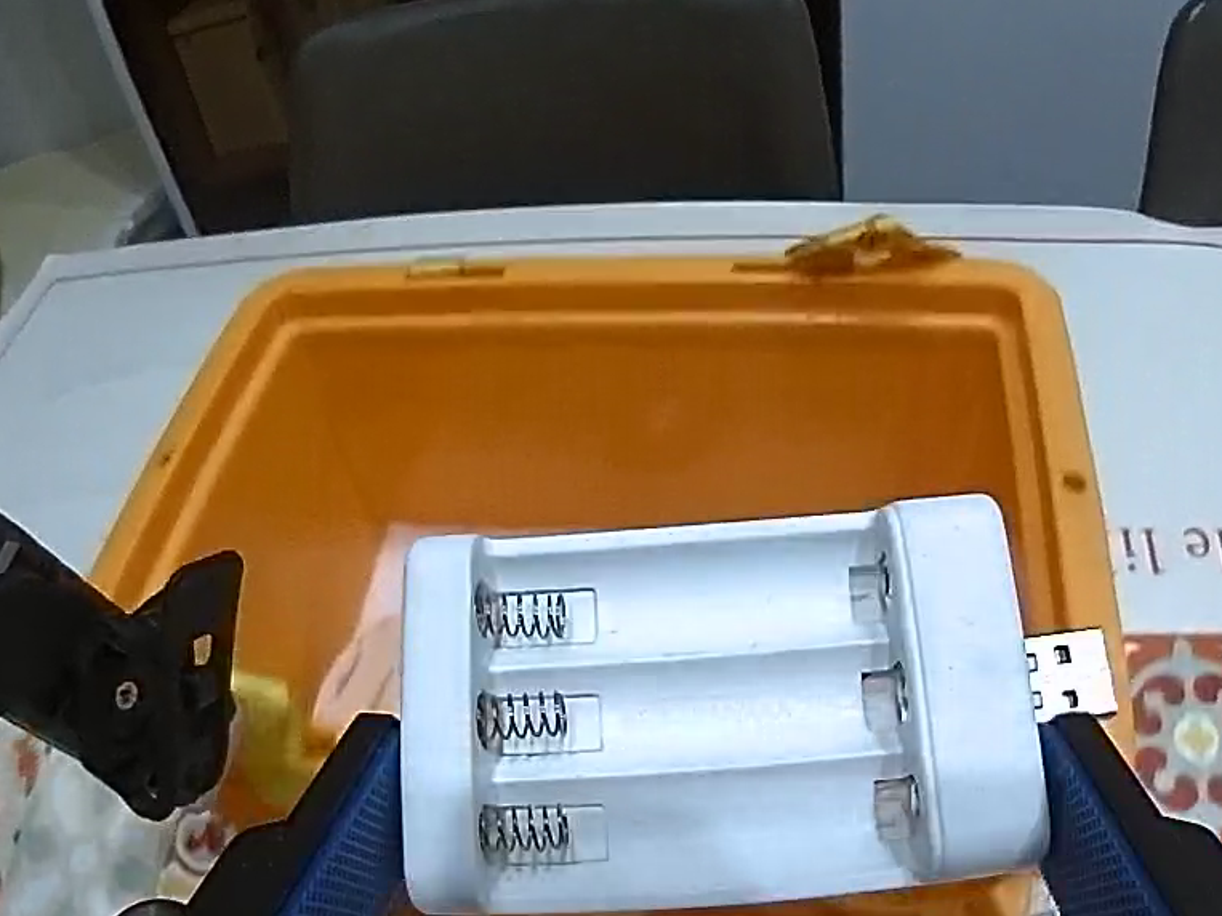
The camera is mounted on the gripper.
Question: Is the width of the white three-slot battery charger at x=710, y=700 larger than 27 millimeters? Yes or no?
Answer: Yes

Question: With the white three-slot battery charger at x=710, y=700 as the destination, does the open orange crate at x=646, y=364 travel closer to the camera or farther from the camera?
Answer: Closer

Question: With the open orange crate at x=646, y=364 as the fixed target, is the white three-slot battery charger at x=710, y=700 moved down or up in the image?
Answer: Up

